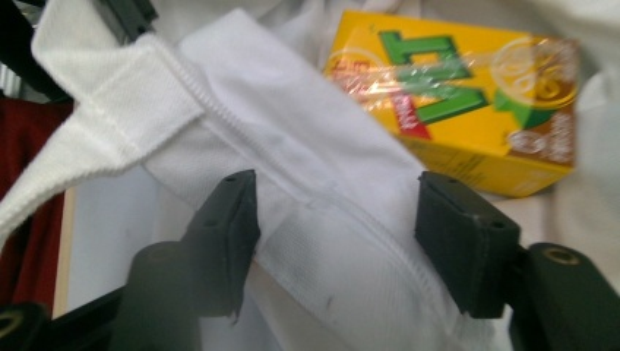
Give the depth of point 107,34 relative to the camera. about 0.107m
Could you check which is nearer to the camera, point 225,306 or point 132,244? point 225,306
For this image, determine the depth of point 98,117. about 0.101m
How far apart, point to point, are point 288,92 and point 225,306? about 0.082m
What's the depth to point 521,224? about 0.144m
